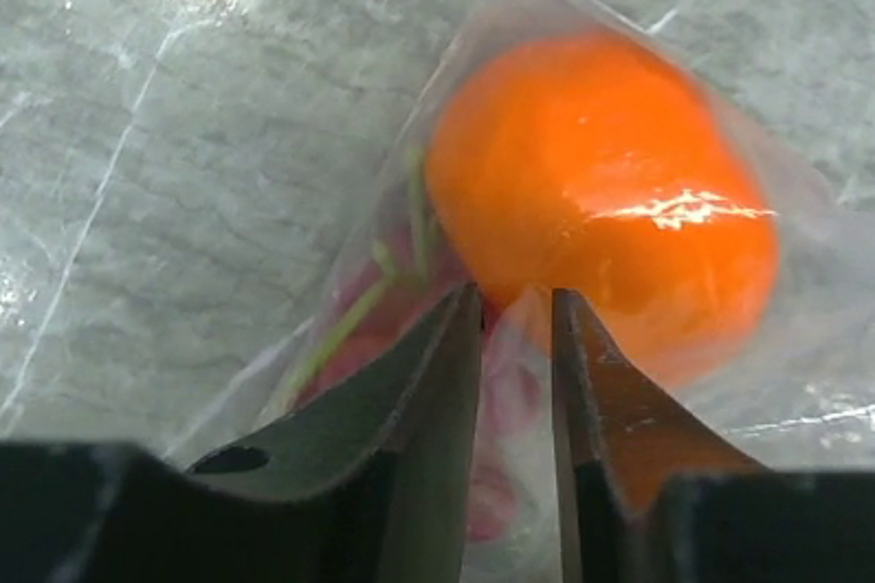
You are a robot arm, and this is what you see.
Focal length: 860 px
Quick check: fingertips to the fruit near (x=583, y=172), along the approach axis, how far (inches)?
1.1in

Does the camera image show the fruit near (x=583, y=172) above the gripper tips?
yes

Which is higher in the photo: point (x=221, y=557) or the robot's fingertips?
the robot's fingertips

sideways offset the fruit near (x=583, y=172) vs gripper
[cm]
right: 1.2cm

